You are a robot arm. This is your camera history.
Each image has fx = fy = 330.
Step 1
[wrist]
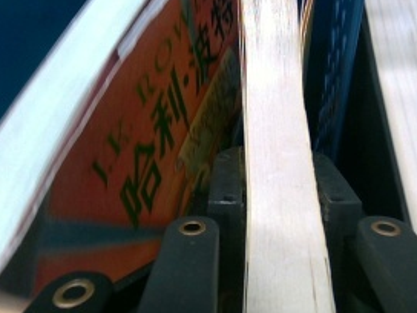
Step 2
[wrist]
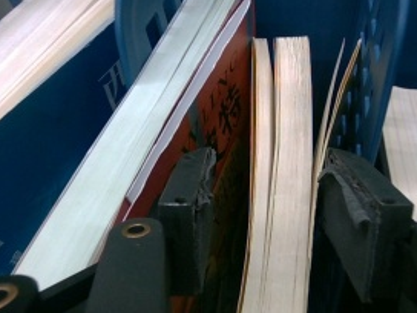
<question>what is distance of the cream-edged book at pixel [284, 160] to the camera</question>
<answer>Looks like 0.112 metres.</answer>
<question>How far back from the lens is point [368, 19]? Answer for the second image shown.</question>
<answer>I'd estimate 0.131 metres.</answer>
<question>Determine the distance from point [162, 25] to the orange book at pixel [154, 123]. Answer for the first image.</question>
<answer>Somewhere around 0.030 metres.</answer>
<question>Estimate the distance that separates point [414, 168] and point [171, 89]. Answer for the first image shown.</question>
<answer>roughly 0.080 metres</answer>
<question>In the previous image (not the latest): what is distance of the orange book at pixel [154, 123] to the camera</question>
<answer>It's about 0.107 metres away.</answer>
